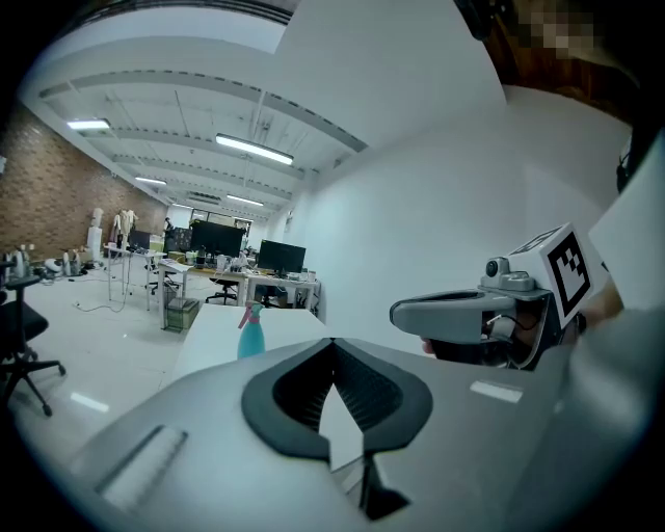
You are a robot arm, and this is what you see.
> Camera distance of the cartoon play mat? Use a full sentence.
I can't tell, because I don't see any cartoon play mat.
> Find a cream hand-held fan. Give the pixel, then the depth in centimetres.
There isn't a cream hand-held fan in this view.
